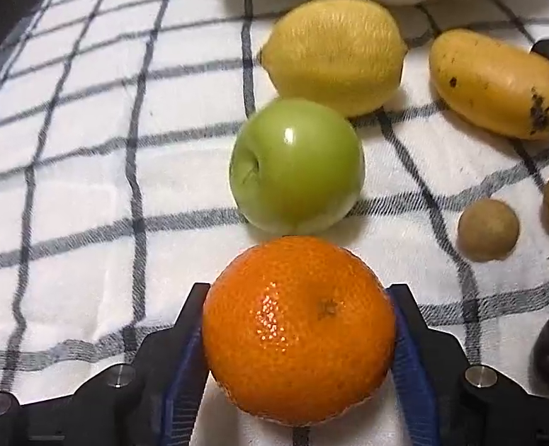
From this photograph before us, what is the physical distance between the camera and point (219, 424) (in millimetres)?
128

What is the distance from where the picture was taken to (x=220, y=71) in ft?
0.746

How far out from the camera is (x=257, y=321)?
0.089m

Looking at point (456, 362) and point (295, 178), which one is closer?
point (456, 362)

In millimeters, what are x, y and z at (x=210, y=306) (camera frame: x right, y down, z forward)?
(-14, 19, 97)

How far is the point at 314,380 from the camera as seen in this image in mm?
85

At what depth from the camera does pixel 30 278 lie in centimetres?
16.7

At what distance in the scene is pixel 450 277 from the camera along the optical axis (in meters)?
0.145

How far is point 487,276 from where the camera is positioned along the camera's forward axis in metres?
0.141

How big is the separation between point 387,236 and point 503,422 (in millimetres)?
102

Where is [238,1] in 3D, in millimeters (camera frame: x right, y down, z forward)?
(-27, -153, 273)

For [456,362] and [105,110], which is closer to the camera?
[456,362]

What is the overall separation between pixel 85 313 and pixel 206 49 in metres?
0.166

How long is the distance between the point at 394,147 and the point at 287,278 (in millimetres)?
112

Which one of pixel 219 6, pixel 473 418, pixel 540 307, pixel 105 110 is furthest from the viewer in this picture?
pixel 219 6

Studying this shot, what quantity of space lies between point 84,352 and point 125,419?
0.290ft

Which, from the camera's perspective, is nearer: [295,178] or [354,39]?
[295,178]

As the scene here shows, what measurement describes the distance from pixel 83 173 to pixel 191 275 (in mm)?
83

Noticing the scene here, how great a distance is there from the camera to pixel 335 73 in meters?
0.164

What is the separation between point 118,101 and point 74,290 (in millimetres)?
114

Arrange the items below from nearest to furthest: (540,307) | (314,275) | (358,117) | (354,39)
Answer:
(314,275), (540,307), (354,39), (358,117)

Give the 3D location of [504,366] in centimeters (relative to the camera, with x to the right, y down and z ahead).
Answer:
(7.4, 4.9, 12.3)

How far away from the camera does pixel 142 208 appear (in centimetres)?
18.1
